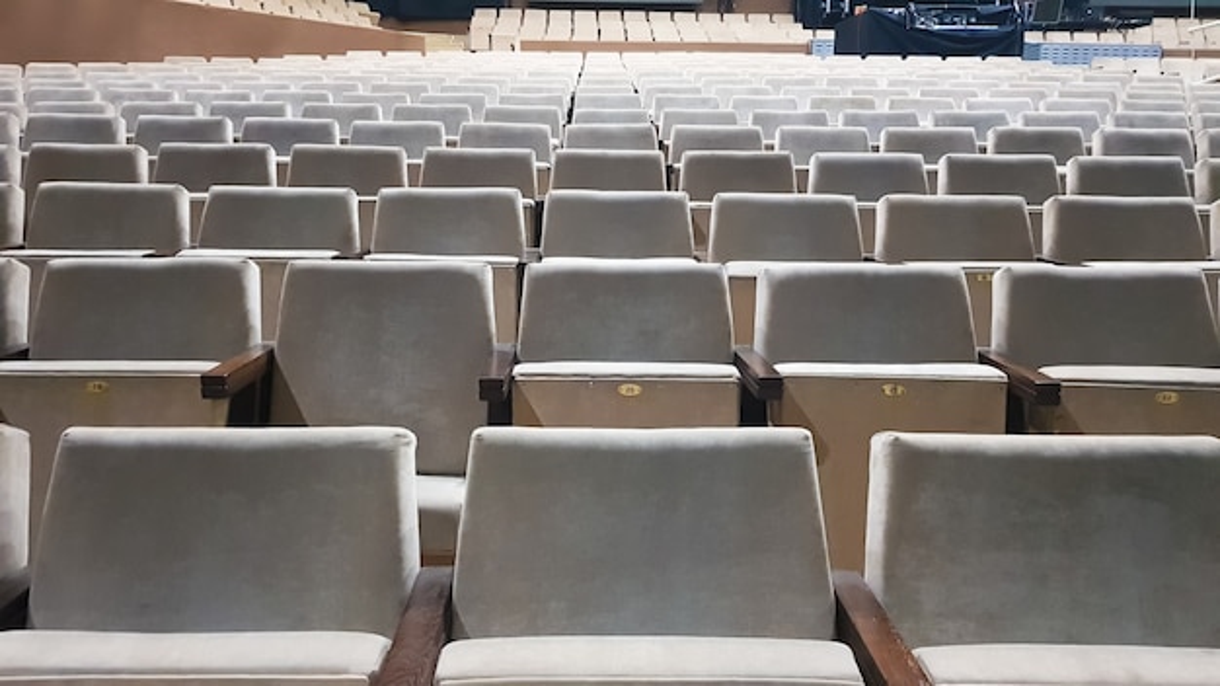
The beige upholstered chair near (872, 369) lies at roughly 328 cm from the camera.
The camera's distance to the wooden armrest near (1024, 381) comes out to 329 cm.
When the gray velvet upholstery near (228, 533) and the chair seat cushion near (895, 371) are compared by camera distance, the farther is the chair seat cushion.
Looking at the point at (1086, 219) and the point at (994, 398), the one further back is the point at (1086, 219).
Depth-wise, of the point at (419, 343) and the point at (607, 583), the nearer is the point at (607, 583).
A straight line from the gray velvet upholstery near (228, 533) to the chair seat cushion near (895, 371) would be 137 cm long.
